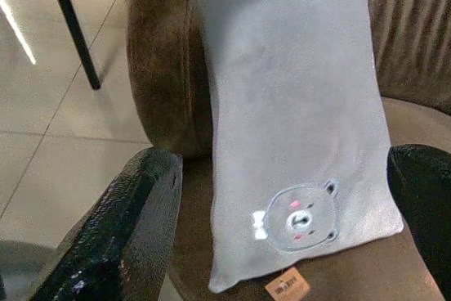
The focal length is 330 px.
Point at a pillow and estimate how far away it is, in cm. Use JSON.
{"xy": [302, 145], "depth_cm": 36.1}
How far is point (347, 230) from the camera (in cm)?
38.8
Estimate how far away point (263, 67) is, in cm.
34.0
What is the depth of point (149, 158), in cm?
8.6
